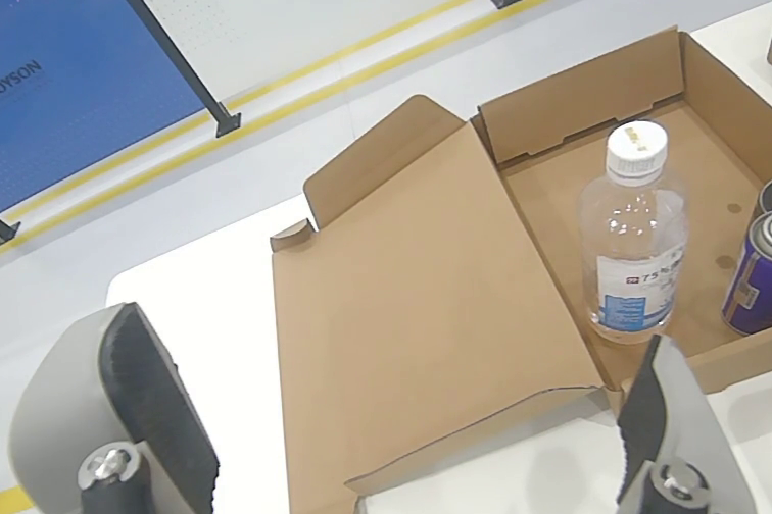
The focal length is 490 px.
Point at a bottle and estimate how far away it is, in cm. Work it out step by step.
Position in the image: (633, 209)
Endpoints: (581, 235), (687, 228)
Size in pixels = sqrt((687 - 581)^2 + (235 - 228)^2) = 106 px
Physical size ≈ 6.0 cm
Distance = focal length * physical size / size in pixels = 490 * 6.0 / 106 = 27.7 cm
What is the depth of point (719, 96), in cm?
43.9
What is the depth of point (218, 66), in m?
2.275
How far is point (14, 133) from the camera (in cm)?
229.6
